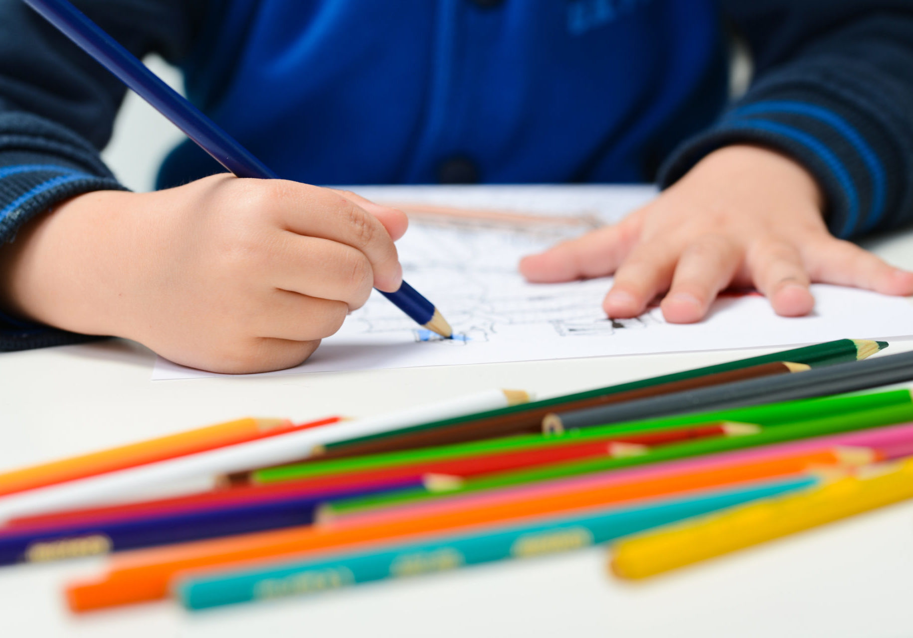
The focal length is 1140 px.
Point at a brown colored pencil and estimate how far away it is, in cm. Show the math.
Location: (537, 417)
Edges: (314, 456), (807, 365)
Size in the image = sqrt((807 - 314)^2 + (456 - 365)^2) = 501 px
Physical size ≈ 11.4 cm
Depth = focal length * physical size / size in the image = 1140 * 11.4 / 501 = 25.9 cm
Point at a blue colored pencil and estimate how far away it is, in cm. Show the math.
Location: (460, 549)
Edges: (177, 594), (816, 480)
Size in the image = sqrt((816 - 177)^2 + (594 - 480)^2) = 649 px
Physical size ≈ 12.5 cm
Depth = focal length * physical size / size in the image = 1140 * 12.5 / 649 = 22.0 cm
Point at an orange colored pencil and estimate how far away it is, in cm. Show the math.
Location: (280, 542)
Edges: (67, 591), (866, 449)
Size in the image = sqrt((866 - 67)^2 + (591 - 449)^2) = 812 px
Physical size ≈ 15.7 cm
Depth = focal length * physical size / size in the image = 1140 * 15.7 / 812 = 22.0 cm
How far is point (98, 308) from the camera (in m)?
0.361
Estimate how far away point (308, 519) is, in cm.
22.6
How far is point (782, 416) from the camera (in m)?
0.259
